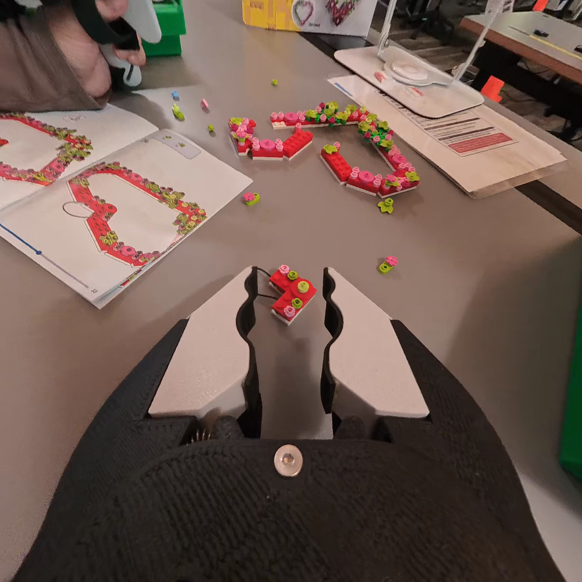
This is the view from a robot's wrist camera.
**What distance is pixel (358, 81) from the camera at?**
Its depth is about 38.2 cm.

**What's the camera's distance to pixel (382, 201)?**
Maybe 24.4 cm.

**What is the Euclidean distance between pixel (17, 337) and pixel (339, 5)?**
It comes to 66.7 cm.

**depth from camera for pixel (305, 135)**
27.2 cm, roughly.

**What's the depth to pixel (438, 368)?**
Its depth is about 7.4 cm.

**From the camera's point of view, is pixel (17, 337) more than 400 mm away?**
No.

